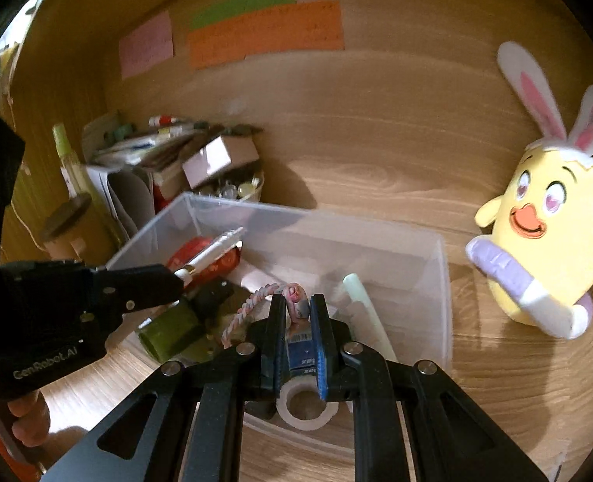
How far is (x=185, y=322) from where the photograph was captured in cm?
16.7

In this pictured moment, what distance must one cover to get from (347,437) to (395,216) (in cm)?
26.0

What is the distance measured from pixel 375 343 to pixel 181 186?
0.288 meters

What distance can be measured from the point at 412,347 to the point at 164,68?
0.469m

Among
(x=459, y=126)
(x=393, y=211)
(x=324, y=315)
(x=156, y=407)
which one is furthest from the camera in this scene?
(x=393, y=211)

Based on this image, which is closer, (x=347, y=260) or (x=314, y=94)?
(x=347, y=260)

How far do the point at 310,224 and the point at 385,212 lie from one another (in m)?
0.145

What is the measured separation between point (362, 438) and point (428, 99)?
27.8 centimetres

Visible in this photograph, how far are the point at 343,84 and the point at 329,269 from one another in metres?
0.200

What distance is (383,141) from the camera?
245 mm

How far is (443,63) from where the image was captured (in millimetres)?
160

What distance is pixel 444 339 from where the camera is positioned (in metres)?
0.104

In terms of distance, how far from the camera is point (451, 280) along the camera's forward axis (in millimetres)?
219

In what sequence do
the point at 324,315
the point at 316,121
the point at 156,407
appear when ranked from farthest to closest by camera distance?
the point at 316,121, the point at 324,315, the point at 156,407

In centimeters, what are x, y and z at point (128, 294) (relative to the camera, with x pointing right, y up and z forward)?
(-8.8, -2.8, 10.1)

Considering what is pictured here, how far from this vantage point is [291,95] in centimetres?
24.5

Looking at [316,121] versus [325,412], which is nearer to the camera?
[325,412]

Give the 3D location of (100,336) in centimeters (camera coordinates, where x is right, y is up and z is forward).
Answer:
(-7.8, -3.8, 6.7)

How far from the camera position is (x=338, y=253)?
0.213 meters

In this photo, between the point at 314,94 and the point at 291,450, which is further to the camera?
the point at 314,94

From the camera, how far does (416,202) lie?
0.276 m

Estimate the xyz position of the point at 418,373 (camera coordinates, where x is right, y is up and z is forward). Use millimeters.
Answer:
(40, -43, 62)

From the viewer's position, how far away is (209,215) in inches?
9.65
